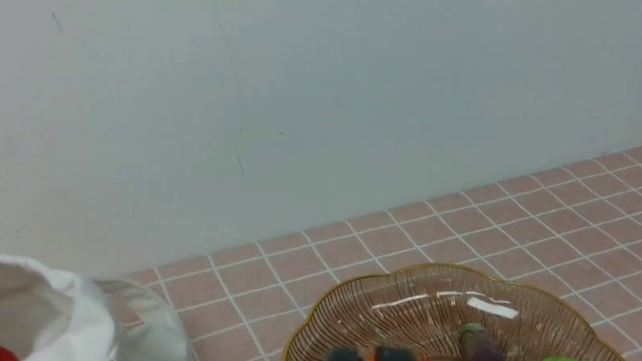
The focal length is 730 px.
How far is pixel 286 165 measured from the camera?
66.6cm

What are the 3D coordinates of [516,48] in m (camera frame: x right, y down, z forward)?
(0.191, -0.129, 0.716)

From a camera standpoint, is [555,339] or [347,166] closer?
[555,339]

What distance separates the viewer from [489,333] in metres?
0.559

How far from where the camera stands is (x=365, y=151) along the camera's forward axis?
0.701 metres

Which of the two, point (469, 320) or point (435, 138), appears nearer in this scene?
point (469, 320)

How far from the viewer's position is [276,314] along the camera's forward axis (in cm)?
59.9

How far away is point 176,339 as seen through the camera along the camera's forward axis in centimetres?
45.7

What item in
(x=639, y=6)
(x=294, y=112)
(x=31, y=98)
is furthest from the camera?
(x=639, y=6)

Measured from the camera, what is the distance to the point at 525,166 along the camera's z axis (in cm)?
83.1

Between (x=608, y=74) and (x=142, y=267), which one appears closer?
(x=142, y=267)

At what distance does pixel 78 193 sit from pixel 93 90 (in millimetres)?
90

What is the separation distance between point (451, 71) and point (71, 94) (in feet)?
1.122

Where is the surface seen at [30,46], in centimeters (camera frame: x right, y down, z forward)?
(-19.3, -8.9, 50.5)

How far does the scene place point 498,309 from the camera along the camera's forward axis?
1.928 feet

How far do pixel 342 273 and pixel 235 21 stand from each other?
241mm

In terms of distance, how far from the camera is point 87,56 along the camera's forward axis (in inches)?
20.71

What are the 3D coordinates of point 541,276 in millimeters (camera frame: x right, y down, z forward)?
(210, 92, 685)

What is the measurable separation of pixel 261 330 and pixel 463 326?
161 mm

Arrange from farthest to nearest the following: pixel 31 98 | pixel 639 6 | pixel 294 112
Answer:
1. pixel 639 6
2. pixel 294 112
3. pixel 31 98

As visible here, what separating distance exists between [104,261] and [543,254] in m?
0.416

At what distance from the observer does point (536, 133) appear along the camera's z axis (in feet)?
2.655

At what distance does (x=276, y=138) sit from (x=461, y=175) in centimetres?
24.2
